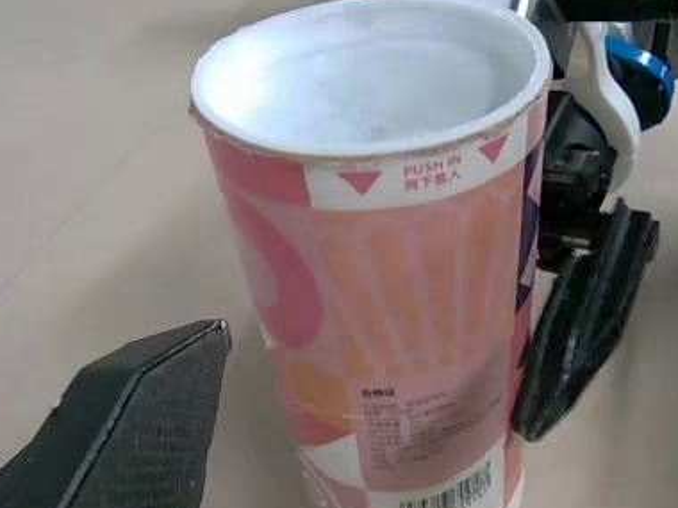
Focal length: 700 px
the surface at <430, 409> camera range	14 cm
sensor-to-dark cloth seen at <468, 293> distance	dark cloth not found
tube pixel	<373, 261>
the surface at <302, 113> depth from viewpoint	14 cm
